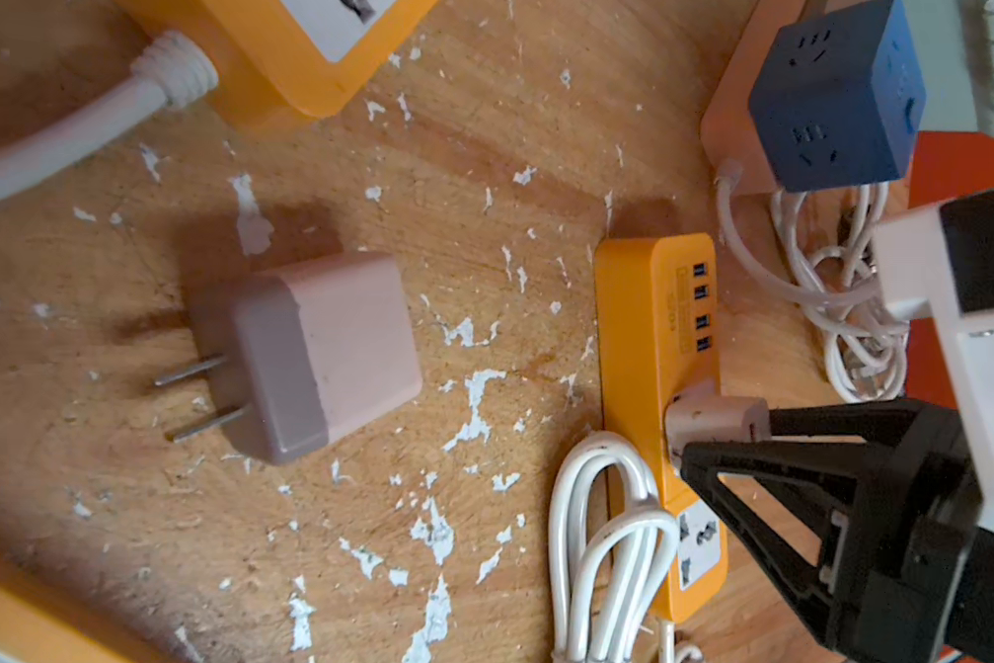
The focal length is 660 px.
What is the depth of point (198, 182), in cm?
16.1
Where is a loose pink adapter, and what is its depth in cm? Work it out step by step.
Position in the image: (317, 355)
Edges: (279, 268), (319, 449)
Apparent size = √((319 − 279)² + (449 − 268)²) = 185 px
Physical size ≈ 4.2 cm
Distance from the camera = focal length × physical size ÷ apparent size = 660 × 4.2 ÷ 185 = 15.0 cm
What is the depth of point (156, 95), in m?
0.142
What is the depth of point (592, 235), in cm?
28.0
